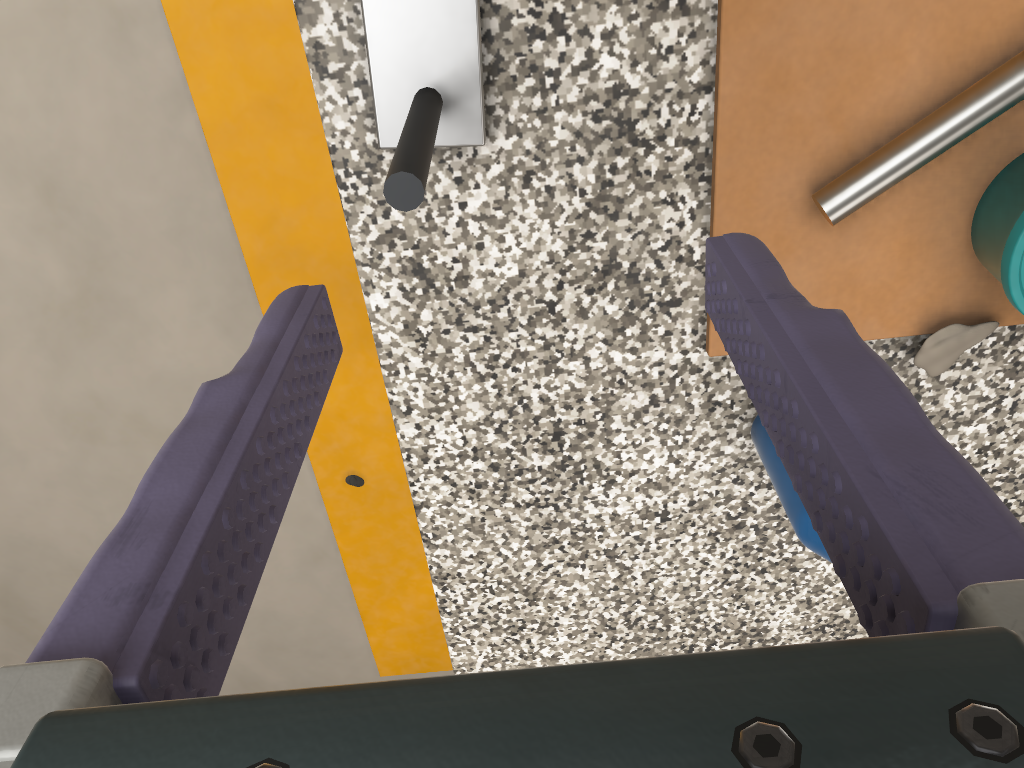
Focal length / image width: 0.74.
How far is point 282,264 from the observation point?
133.5cm

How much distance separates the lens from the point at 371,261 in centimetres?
47.9

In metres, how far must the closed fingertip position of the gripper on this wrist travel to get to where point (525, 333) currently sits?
0.343

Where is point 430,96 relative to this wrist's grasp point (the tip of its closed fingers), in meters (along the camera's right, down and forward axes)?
(-0.043, -0.128, 0.228)

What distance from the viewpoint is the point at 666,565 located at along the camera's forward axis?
2.078ft

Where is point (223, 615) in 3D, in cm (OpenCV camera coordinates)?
(-3.8, 3.1, 10.1)

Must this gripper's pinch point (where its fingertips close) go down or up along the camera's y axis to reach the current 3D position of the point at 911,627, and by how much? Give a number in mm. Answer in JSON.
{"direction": "down", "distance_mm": 44}

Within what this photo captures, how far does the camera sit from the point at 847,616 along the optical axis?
2.211ft

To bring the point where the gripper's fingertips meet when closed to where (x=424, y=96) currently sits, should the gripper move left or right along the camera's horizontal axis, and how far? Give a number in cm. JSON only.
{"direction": "left", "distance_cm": 4.6}

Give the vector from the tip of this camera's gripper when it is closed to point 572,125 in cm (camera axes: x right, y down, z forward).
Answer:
(3.3, -12.7, 26.9)

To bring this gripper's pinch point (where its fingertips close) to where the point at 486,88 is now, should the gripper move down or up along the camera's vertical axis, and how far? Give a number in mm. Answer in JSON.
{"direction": "up", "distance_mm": 144}

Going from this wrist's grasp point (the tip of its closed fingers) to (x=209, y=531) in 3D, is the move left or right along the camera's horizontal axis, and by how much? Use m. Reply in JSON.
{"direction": "left", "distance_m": 0.041}

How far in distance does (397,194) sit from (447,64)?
0.144 metres

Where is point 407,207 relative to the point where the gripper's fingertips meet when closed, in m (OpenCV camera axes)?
(-0.042, -0.050, 0.132)

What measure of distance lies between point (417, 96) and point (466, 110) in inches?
1.25

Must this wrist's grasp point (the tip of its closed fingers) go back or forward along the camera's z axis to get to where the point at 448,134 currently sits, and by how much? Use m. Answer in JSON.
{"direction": "forward", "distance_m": 0.257}

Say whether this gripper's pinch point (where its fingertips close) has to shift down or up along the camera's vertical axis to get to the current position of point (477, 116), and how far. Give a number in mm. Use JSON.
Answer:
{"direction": "up", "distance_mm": 127}

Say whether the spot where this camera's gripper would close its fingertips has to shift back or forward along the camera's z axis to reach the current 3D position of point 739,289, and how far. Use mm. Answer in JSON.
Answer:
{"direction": "back", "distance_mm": 29}

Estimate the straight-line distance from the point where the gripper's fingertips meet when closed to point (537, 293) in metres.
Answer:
0.329
